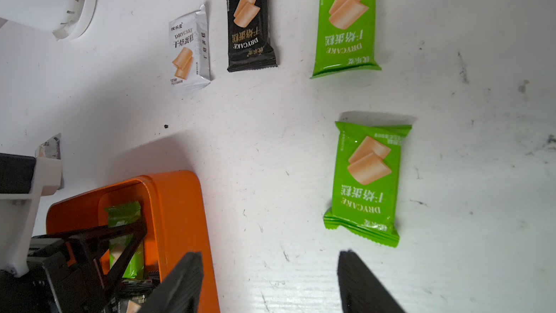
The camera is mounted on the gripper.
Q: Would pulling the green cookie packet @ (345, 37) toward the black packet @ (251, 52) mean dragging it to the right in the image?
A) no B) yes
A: A
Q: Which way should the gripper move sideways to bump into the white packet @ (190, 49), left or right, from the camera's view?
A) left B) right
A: A
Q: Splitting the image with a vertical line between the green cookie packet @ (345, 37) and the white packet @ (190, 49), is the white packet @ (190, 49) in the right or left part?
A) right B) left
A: B
